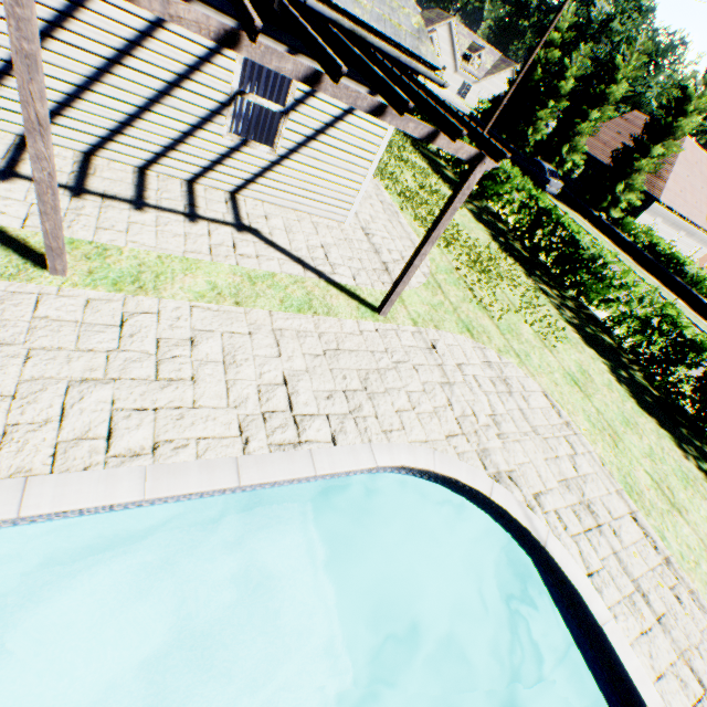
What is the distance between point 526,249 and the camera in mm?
13641

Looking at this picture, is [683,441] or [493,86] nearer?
[683,441]

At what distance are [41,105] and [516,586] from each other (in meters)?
7.88

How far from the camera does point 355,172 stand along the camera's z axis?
7727 millimetres

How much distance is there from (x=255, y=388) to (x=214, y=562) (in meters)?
3.11

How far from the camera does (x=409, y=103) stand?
367 centimetres

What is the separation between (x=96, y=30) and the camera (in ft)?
16.4

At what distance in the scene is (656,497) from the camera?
22.1 ft

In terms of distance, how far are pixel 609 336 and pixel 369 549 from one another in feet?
34.1

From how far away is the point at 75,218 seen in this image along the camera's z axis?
5.00m

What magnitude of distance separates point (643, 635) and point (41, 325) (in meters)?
8.10

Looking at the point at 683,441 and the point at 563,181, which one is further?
the point at 563,181

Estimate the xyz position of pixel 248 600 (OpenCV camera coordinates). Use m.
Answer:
(-1.60, 3.74, 5.35)

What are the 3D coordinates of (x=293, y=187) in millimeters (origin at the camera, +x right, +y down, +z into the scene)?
(-1288, -3557, 7562)

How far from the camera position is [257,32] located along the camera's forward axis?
290 centimetres

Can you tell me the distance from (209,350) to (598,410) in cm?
828

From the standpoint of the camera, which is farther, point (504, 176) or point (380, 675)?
point (504, 176)

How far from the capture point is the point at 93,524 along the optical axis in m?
3.38

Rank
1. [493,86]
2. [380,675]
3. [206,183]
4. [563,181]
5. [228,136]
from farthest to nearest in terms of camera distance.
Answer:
[493,86] > [563,181] > [206,183] > [228,136] > [380,675]

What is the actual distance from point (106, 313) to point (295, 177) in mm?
4849

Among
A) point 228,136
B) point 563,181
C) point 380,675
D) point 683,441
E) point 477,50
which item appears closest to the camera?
point 380,675

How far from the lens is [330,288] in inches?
259

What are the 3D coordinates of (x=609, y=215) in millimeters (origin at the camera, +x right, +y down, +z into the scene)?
(21432, -11526, 29625)
